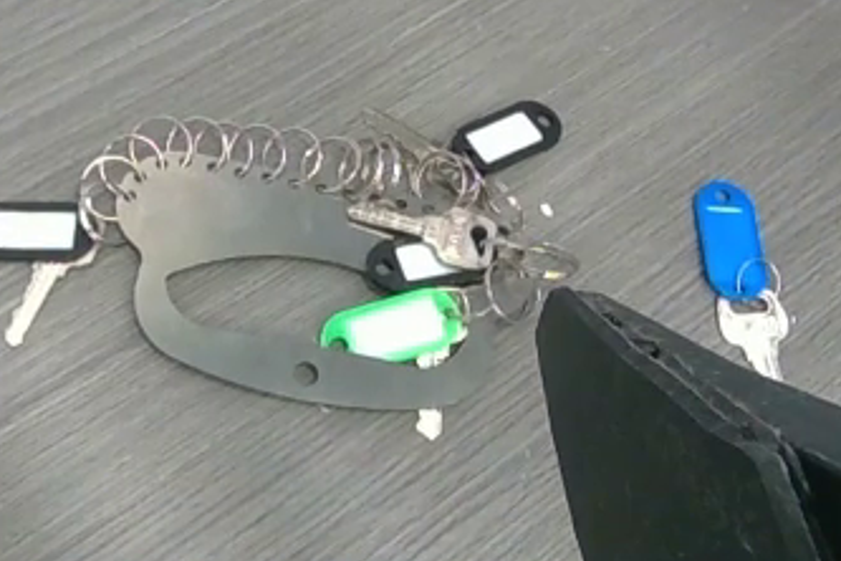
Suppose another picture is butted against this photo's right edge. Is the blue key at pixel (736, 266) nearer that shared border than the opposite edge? Yes.
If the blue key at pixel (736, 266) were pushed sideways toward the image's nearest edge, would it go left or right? Right.
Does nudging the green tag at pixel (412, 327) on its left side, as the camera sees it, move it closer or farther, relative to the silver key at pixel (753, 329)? Closer.
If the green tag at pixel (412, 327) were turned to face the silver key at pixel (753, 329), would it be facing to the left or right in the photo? Right.
